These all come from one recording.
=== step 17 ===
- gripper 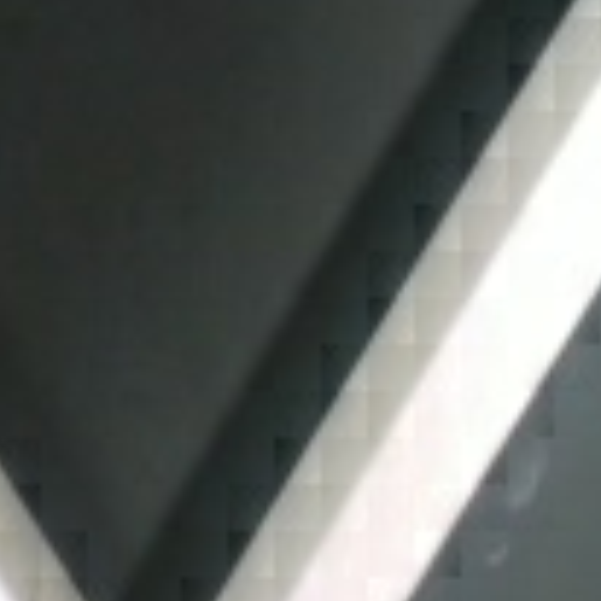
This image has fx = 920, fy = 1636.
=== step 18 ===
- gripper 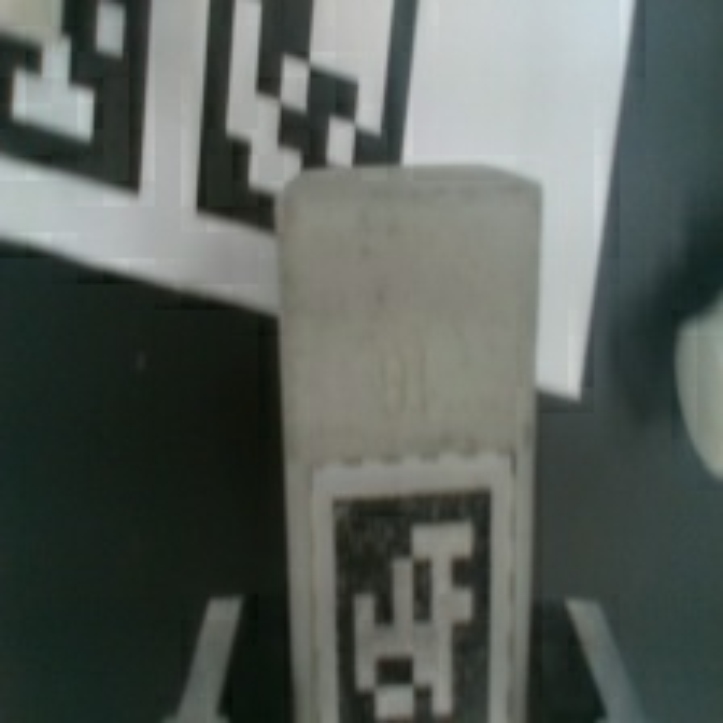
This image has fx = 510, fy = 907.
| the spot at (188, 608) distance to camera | 13 centimeters |
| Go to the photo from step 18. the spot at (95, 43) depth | 12 centimeters |
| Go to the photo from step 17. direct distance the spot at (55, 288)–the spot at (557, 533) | 14 centimeters |
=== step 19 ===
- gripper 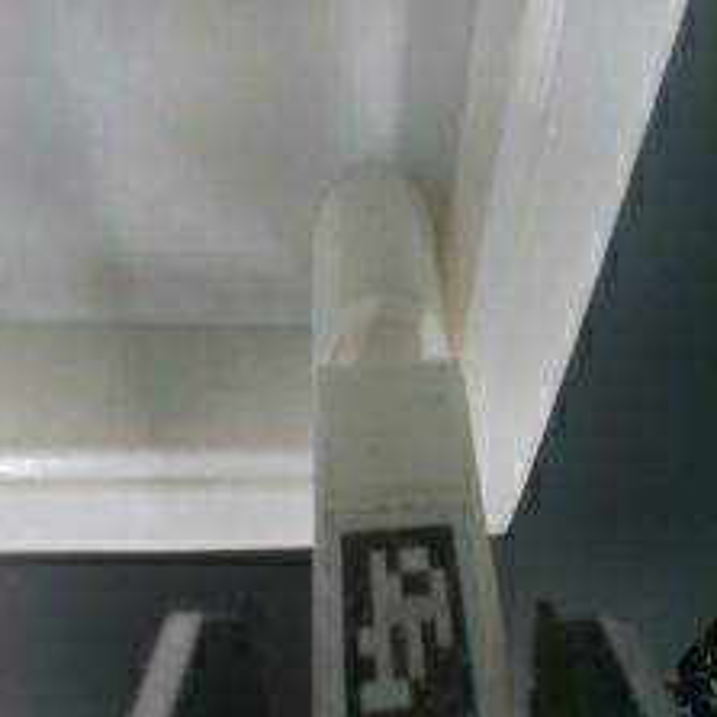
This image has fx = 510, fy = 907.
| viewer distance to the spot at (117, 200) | 13 centimeters |
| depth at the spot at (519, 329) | 12 centimeters |
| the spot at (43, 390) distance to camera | 14 centimeters |
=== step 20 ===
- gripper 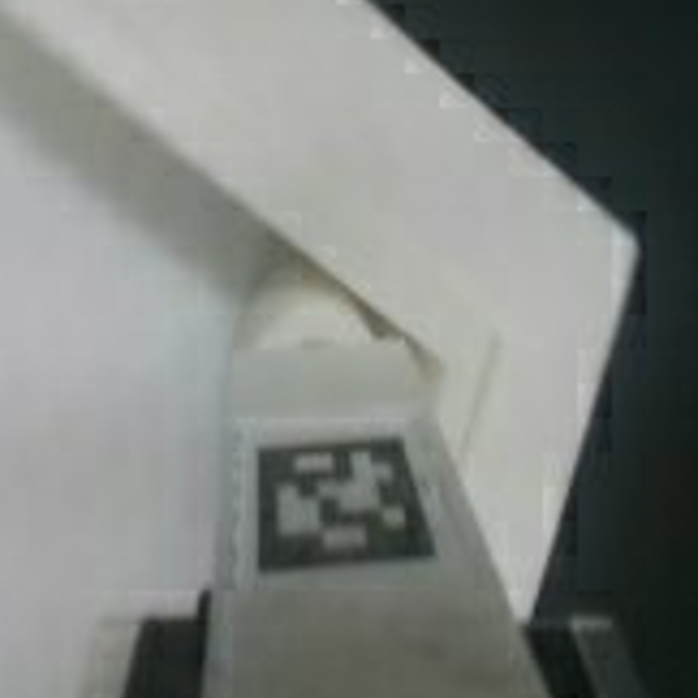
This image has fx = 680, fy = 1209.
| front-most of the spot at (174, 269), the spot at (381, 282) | the spot at (381, 282) |
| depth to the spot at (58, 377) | 14 centimeters |
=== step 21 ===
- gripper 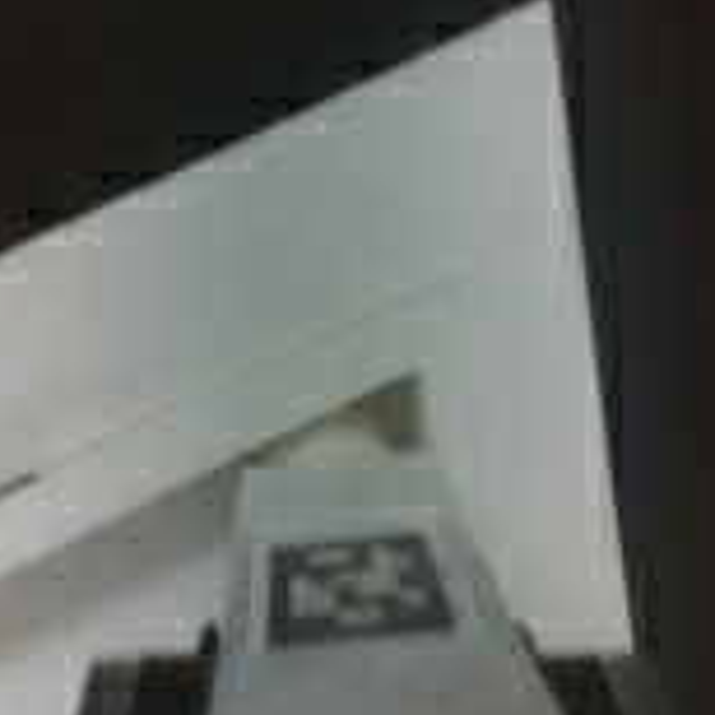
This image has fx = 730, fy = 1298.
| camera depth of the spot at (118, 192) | 14 centimeters |
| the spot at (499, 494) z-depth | 12 centimeters |
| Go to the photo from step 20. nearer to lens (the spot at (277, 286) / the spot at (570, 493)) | the spot at (277, 286) |
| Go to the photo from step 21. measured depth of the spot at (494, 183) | 11 centimeters |
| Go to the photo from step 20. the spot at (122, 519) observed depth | 15 centimeters |
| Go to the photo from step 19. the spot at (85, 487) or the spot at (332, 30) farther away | the spot at (85, 487) |
